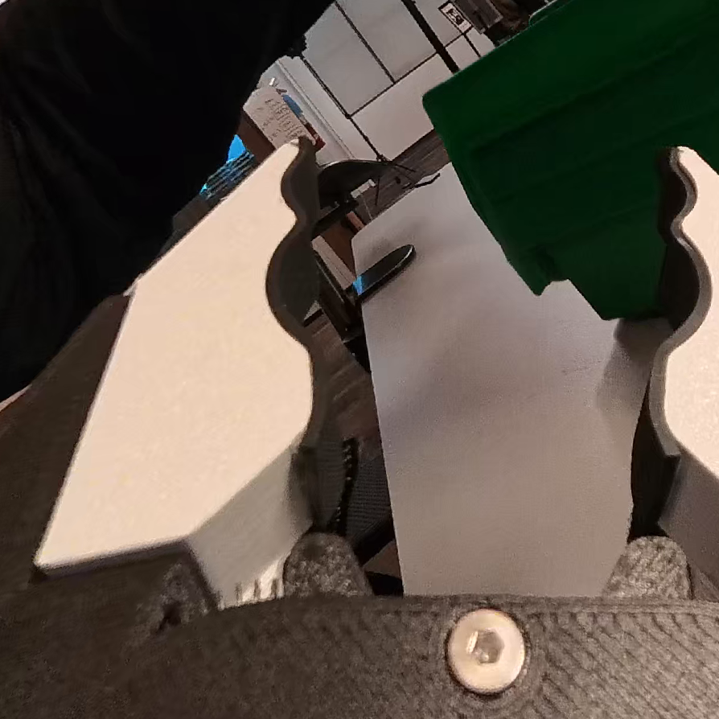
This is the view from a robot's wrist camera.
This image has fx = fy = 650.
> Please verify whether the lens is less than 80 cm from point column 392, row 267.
yes
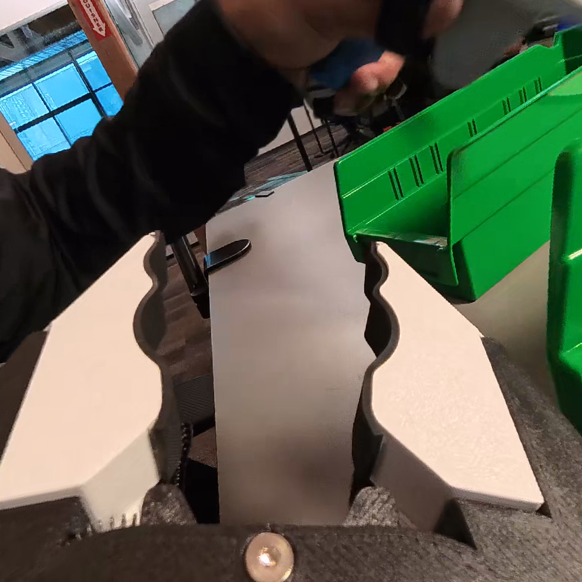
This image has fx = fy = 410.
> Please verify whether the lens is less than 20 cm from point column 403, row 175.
no
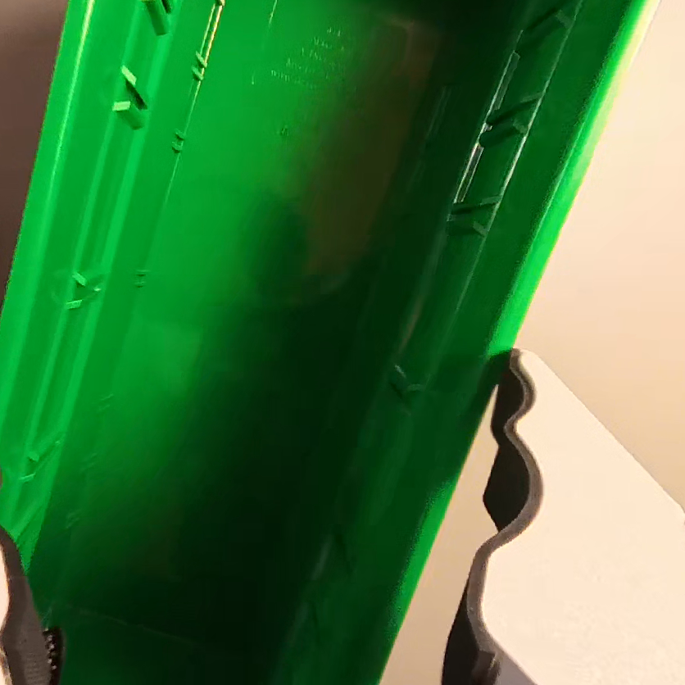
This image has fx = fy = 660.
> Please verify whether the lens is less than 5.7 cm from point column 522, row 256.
no
